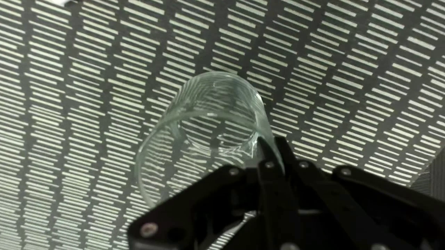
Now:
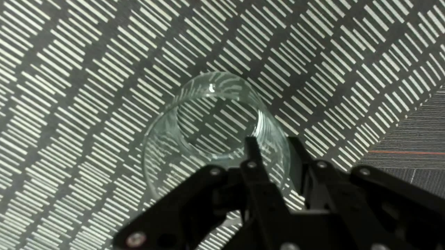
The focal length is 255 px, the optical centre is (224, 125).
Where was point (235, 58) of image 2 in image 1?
[338, 19]
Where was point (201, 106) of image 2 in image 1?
[311, 79]
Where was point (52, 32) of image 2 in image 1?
[164, 55]
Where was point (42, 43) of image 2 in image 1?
[158, 68]
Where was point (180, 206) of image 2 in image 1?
on the gripper
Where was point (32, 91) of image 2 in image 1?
[158, 113]
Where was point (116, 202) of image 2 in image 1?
hidden
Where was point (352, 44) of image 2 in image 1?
out of view
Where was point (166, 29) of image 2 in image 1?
[263, 15]
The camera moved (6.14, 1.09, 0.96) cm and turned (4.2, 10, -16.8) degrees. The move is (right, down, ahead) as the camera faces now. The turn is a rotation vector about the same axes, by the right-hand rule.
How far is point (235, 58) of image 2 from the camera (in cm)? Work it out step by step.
Match in image 1: (338, 19)
Lens distortion: small
With the camera's turn undone = (338, 19) rotated by (-4.2, -10, 16.8) degrees = (307, 74)
Disparity in x = 307 − 235 = 72 px
Pixels from centre = 307 − 224 = 83 px
Depth = (focal length × move right − pixels from centre × move ahead) ÷ disparity = (255 × 6.14 − 83 × 0.96) ÷ 72 = (1565.7 − 79.68) ÷ 72 = 1486.02 ÷ 72 = 20.6 cm
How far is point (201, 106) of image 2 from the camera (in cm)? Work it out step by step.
Match in image 1: (311, 79)
Lens distortion: small
With the camera's turn undone = (311, 79) rotated by (-4.2, -10, 16.8) degrees = (270, 119)
Disparity in x = 270 − 201 = 69 px
Pixels from centre = 270 − 224 = 46 px
Depth = (focal length × move right − pixels from centre × move ahead) ÷ disparity = (255 × 6.14 − 46 × 0.96) ÷ 69 = (1565.7 − 44.16) ÷ 69 = 1521.54 ÷ 69 = 22.1 cm
